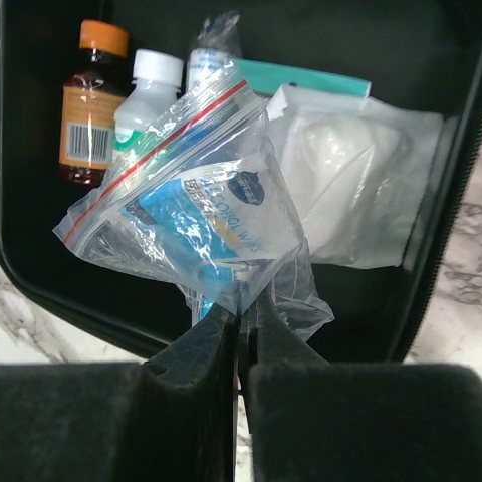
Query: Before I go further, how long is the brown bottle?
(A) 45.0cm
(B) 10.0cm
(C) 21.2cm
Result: (B) 10.0cm
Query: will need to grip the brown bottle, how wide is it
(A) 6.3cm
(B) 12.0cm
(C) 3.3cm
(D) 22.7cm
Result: (C) 3.3cm
